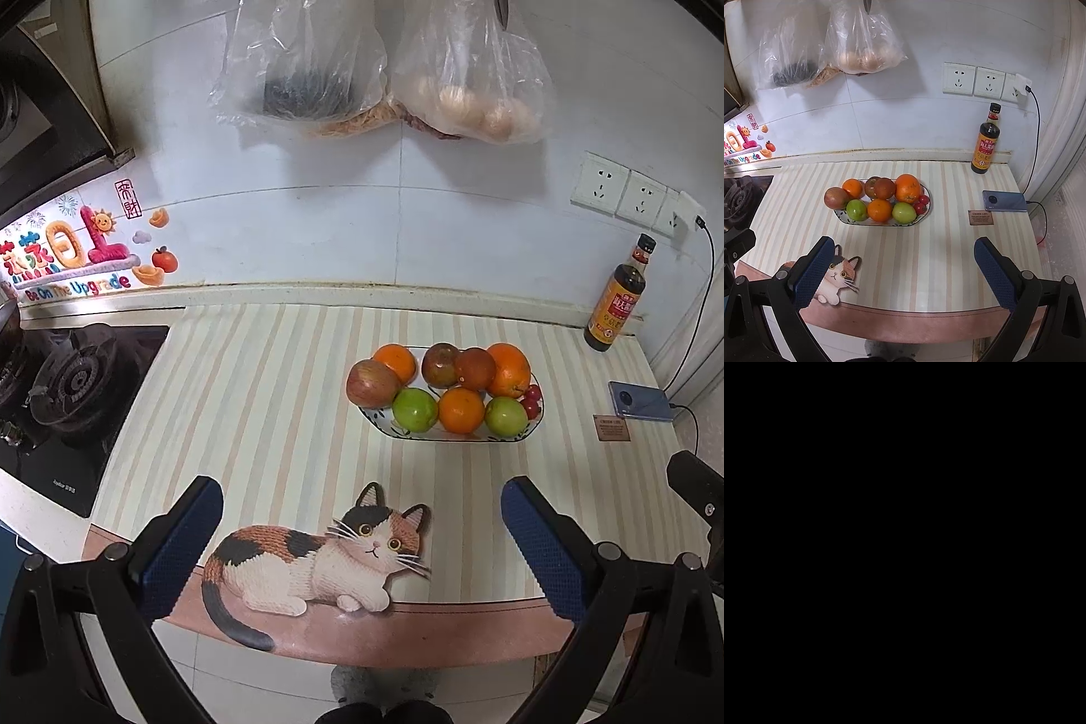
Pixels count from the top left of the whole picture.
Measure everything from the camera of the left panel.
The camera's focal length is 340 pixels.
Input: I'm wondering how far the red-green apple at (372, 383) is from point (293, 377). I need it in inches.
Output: Straight line: 6.4 in.
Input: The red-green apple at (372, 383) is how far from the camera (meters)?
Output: 0.412 m from the camera.
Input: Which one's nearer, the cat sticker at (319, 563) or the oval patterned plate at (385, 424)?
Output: The cat sticker is nearer the lens.
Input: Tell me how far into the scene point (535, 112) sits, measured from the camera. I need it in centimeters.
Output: I'd estimate 25.9 cm.
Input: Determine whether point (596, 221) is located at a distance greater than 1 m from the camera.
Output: no
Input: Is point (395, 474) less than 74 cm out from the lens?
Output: yes
